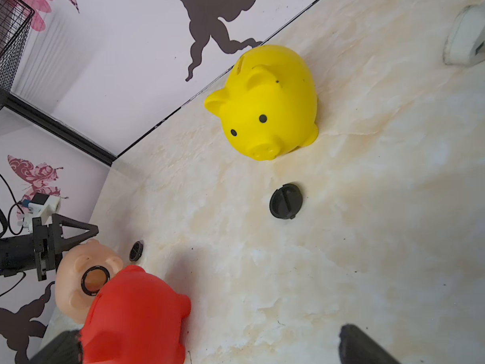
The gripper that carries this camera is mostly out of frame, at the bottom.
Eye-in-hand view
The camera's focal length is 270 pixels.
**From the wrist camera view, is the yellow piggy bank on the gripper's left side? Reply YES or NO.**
NO.

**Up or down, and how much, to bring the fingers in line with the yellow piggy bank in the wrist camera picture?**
4.4 cm up.

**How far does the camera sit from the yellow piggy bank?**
25.0 cm.

